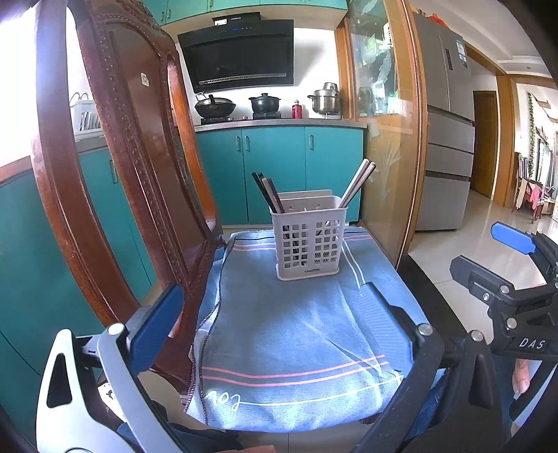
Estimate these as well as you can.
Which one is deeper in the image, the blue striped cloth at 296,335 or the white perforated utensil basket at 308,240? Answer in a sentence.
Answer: The white perforated utensil basket is the farther one.
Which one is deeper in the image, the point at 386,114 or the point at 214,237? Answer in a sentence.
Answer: The point at 386,114 is the farther one.
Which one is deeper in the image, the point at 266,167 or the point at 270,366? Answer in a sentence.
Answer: The point at 266,167 is the farther one.
